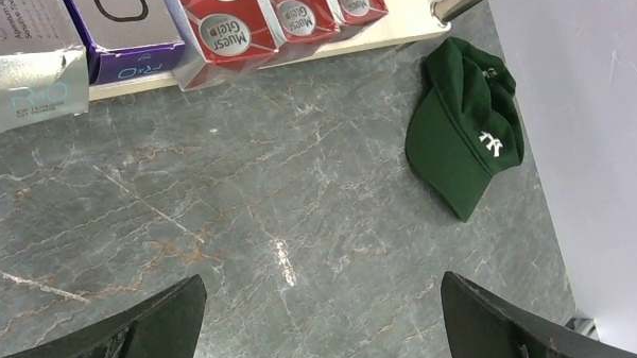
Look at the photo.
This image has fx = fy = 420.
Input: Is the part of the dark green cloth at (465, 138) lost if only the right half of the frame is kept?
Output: No
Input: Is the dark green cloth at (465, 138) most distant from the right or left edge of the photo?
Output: Left
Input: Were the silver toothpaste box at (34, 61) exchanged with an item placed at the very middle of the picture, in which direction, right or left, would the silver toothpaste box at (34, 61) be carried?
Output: Right
